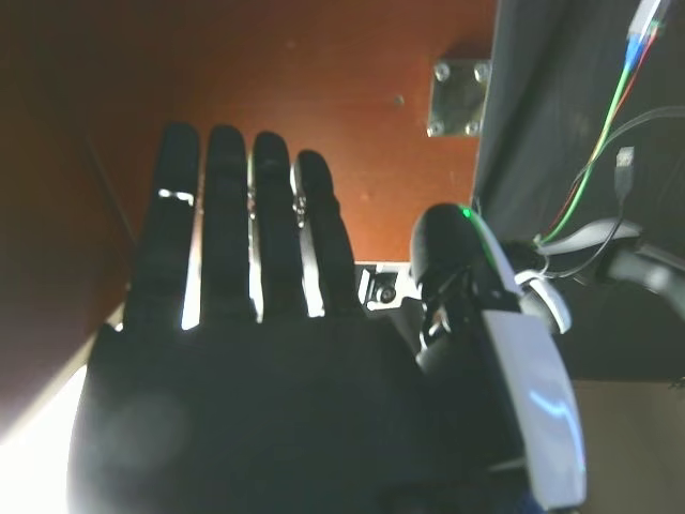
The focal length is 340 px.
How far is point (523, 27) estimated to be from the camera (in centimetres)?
57.5

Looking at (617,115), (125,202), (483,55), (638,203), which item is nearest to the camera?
(483,55)

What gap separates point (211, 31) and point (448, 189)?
171 mm

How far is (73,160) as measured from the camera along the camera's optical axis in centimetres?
21.6

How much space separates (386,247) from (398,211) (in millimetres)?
31

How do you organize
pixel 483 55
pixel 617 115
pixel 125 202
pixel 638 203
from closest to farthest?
pixel 483 55
pixel 125 202
pixel 617 115
pixel 638 203

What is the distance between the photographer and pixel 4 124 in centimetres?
17.3

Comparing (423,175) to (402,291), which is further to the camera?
(402,291)

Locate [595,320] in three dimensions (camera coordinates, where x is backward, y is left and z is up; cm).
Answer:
(-89.7, -68.1, -12.1)

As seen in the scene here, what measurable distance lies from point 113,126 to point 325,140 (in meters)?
0.143

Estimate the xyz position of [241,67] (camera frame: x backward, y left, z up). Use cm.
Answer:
(-19.6, 6.0, 12.2)

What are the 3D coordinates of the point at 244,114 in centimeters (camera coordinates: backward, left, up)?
(-21.2, 6.3, 10.2)

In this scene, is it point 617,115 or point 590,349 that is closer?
point 617,115

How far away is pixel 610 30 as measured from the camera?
557 millimetres

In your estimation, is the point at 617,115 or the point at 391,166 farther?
the point at 617,115

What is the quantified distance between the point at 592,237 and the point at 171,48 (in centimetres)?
55.3

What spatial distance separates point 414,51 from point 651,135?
792 millimetres

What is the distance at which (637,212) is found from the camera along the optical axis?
75.9cm

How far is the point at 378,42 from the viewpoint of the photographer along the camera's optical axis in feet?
0.596

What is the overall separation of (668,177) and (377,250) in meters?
0.845

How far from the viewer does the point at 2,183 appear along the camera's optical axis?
0.172 meters

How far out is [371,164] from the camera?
0.224m

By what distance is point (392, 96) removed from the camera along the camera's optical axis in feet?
0.650
